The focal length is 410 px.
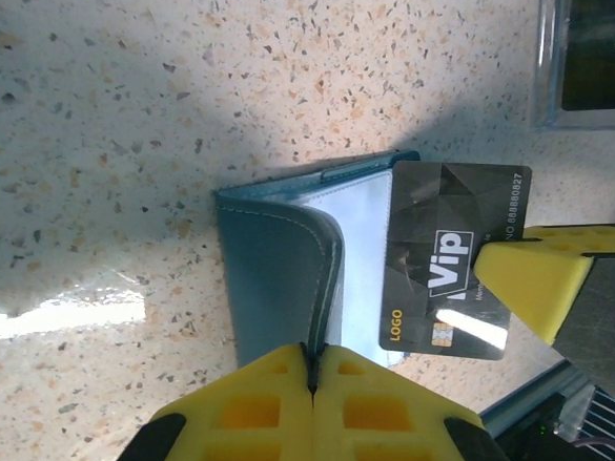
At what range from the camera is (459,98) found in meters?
0.188

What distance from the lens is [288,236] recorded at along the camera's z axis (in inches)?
4.14

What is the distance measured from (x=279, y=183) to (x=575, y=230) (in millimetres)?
133

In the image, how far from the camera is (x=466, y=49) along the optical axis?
0.591ft

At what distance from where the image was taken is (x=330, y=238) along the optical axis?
0.094 meters

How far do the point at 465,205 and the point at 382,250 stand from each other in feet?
0.126

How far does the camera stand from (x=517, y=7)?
0.196 metres

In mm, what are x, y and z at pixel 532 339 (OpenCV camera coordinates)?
(204, 99, 371)

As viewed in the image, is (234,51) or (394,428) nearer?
(394,428)

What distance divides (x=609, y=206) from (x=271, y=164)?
16.06 inches

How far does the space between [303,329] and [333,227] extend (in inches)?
1.27

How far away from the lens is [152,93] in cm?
10.4

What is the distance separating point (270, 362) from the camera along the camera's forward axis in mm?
81

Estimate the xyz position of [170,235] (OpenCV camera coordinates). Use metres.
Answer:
(-0.040, 0.001, 0.119)

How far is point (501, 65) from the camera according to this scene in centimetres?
20.2

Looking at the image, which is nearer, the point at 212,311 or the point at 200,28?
the point at 200,28

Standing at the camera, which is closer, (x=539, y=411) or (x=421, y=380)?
(x=421, y=380)

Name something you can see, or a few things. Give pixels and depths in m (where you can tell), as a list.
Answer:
- clear case (592, 55)
- dark credit card (450, 258): 0.172 m
